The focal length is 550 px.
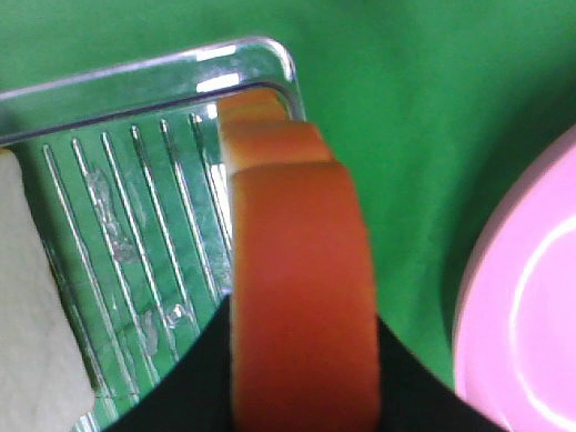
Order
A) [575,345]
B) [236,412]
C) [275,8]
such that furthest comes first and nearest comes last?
[575,345], [275,8], [236,412]

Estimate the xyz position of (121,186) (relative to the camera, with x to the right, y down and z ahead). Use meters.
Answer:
(-0.063, -0.011, 0.208)

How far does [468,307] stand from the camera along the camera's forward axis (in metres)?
0.20

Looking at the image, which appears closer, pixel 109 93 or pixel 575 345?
pixel 109 93

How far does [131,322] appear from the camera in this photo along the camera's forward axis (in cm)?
22.7

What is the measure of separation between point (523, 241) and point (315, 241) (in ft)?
0.49

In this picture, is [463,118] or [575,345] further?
[575,345]

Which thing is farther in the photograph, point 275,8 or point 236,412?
point 275,8

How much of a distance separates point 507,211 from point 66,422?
0.570ft

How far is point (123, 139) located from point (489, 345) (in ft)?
0.52

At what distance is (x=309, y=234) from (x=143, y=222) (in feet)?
0.50

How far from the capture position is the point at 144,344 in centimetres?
23.0

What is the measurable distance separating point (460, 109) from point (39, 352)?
17.2 centimetres

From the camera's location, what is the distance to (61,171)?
0.21 m

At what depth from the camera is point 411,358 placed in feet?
0.30

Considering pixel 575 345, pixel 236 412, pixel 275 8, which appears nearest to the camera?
pixel 236 412

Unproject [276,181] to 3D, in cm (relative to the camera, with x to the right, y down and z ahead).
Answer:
(-0.2, -0.5, 7.8)

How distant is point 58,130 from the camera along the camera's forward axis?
20.1 centimetres

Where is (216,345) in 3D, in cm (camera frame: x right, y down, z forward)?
(-1.2, 2.2, 9.4)

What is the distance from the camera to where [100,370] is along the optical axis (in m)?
0.23

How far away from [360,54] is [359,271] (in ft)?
0.44

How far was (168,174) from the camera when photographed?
0.677ft

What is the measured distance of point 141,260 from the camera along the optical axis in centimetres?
21.8
